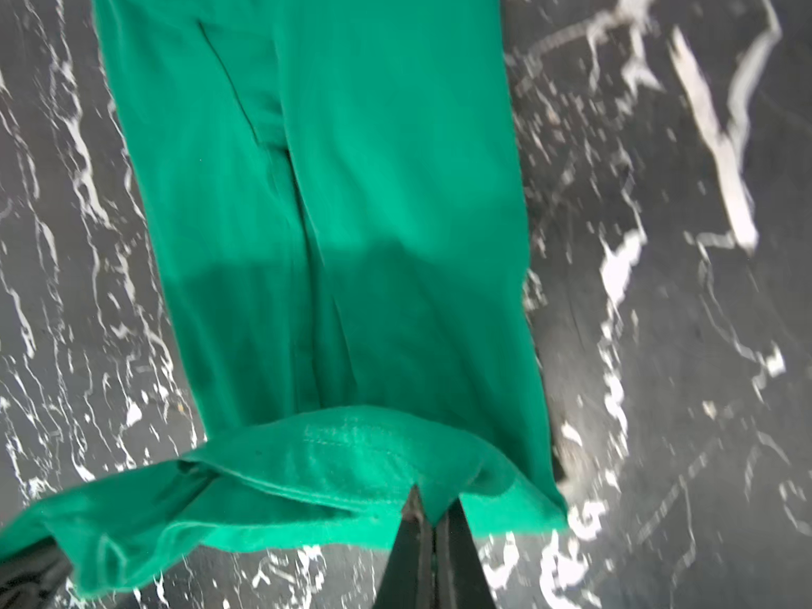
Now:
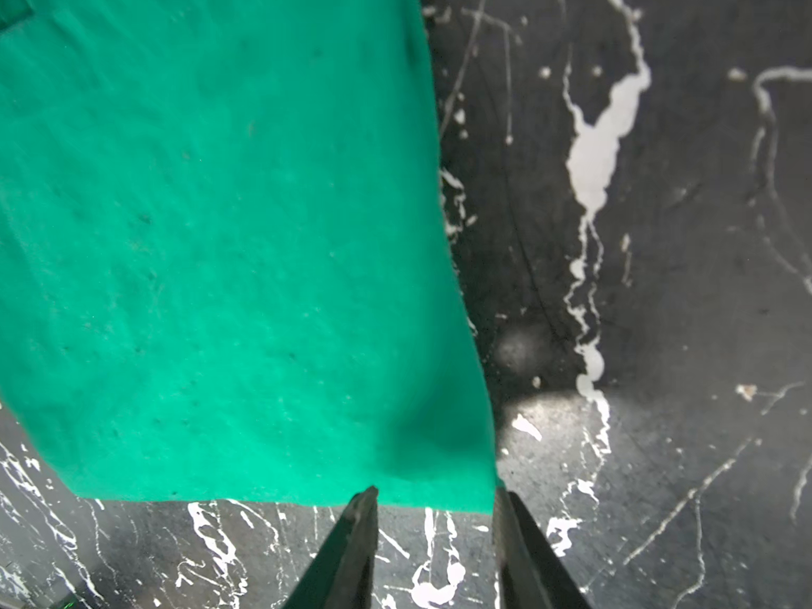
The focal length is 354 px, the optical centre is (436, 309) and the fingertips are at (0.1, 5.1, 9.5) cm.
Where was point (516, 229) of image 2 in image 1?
[570, 307]
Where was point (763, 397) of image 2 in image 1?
[720, 416]
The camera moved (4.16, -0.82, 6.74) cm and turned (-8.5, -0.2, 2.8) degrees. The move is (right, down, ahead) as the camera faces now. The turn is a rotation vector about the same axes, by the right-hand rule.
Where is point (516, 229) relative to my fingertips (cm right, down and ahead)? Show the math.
Same point in image 1: (570, 307)
Lens distortion: small
With the camera's turn undone = (570, 307) rotated by (8.5, 0.2, -2.8) degrees = (572, 247)
Parallax in x = 572 - 516 = 56 px
Pixels from centre = 572 - 436 = 136 px
Depth = (focal length * move right - pixels from centre * move ahead) / parallax = (354 * 4.16 - 136 * 6.74) / 56 = (1472.64 - 916.64) / 56 = 556 / 56 = 9.9 cm
Right of the camera = (x - centre x) * depth / focal length = (516 - 436) * 9.9 / 354 = 2.2 cm
Down from the camera = (y - centre y) * depth / focal length = (229 - 309) * 9.9 / 354 = -2.2 cm
Offset = (right, down, depth) - fingertips = (2.2, -2.2, 9.9) - (0.1, 5.1, 9.5) = (2.1, -7.3, 0.4) cm
Between the fingers? no
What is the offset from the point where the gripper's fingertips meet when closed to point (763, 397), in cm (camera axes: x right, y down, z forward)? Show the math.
Same point in image 1: (720, 416)
Lens distortion: small, but non-square pixels can throw off triangulation
Estimated depth: about 9.5 cm
Right of the camera: about 8.8 cm
Down from the camera: about 2.2 cm
Offset = (right, down, depth) - fingertips = (8.8, 2.2, 9.5) - (0.1, 5.1, 9.5) = (8.7, -2.9, 0.0) cm
Between the fingers? no
